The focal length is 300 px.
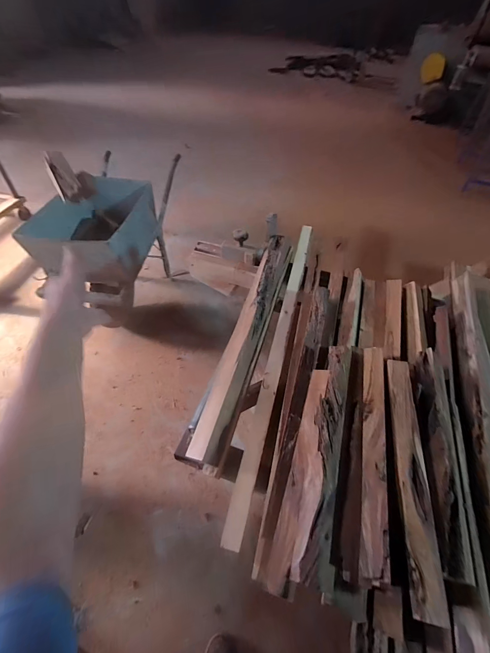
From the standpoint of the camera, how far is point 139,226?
1434 mm

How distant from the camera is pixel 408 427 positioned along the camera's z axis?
0.491 m

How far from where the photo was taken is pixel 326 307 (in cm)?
71.4

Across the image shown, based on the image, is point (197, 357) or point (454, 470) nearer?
point (454, 470)

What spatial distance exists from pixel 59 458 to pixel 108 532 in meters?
1.148

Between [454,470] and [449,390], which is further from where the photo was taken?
[449,390]

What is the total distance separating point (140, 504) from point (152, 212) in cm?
143.5

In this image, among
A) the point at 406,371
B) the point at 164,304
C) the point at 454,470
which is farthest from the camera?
the point at 164,304

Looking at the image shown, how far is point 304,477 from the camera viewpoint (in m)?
0.483

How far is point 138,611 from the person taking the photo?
1053 millimetres

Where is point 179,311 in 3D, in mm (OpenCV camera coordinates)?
(-412, -98, 1920)

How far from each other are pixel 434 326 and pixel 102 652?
4.594 ft

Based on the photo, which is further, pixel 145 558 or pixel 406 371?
pixel 145 558

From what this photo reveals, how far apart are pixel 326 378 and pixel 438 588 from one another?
32.5cm

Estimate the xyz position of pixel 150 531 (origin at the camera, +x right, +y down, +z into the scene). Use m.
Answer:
(-0.372, 0.806, 1.193)

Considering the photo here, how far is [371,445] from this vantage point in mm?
488

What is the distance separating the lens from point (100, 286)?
1.530 meters

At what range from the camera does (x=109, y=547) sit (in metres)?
1.132

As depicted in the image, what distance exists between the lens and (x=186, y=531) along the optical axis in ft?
3.944

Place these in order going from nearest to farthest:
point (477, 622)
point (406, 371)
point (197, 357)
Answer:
point (477, 622) → point (406, 371) → point (197, 357)

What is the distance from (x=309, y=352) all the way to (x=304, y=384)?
79 millimetres

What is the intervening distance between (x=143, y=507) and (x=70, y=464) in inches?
44.99

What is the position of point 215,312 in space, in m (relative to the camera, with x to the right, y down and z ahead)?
(-0.188, -0.093, 1.962)
